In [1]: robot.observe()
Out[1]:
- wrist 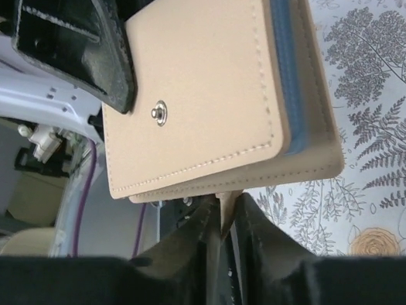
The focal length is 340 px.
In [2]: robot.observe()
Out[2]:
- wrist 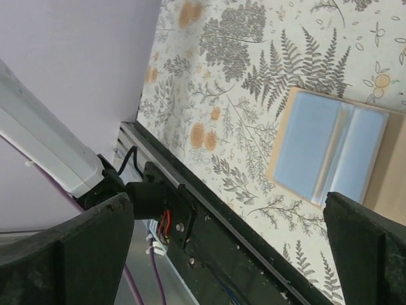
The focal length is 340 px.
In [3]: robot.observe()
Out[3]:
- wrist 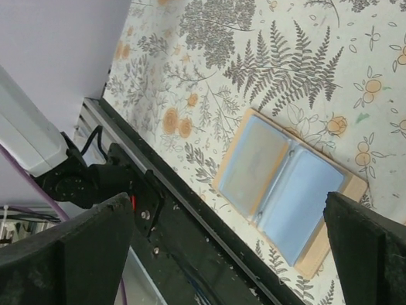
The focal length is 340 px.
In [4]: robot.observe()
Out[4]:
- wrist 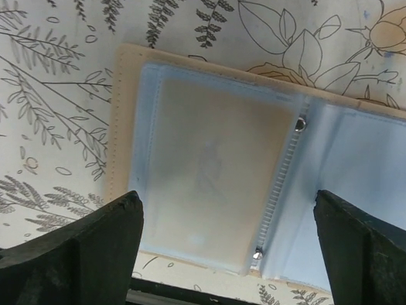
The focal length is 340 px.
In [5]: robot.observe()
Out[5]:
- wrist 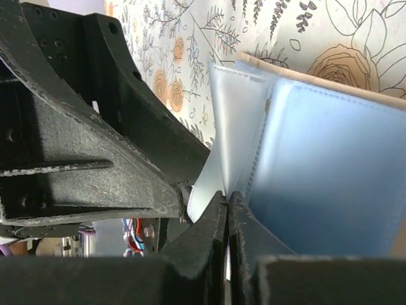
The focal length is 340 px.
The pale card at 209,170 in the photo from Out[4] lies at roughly 6.0 inches from the camera.
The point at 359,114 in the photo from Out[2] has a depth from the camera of 10.7 inches.
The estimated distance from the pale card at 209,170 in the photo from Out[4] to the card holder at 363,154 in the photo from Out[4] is 2.7 inches.
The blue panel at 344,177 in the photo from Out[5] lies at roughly 4.0 inches from the camera.
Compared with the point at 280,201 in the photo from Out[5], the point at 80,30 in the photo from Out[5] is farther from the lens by 3.0 inches.
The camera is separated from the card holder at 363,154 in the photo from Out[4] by 5.5 inches.
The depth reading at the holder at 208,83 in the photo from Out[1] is 3.8 inches.
